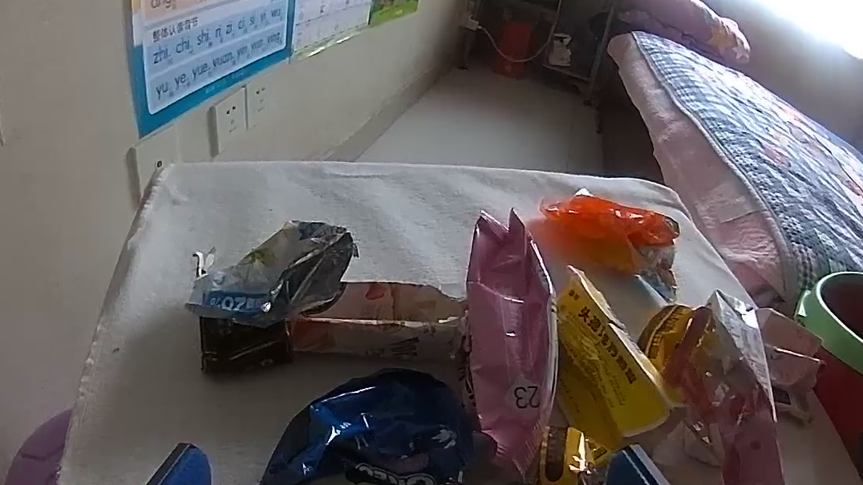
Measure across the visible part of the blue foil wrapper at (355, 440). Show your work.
True size ≈ 4.7 cm
Edge pixels: (349, 382), (360, 481)
Size in pixels = √((360 - 349)² + (481 - 382)²) = 100 px
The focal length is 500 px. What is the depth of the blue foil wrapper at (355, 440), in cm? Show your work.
Depth = focal length × true size / size in pixels = 500 × 4.7 / 100 = 23.5 cm
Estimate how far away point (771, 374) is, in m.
0.29
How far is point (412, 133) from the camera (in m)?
1.51
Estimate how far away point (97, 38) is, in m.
0.40
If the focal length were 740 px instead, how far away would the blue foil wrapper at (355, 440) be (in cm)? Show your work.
Depth = focal length × true size / size in pixels = 740 × 4.7 / 100 = 34.8 cm
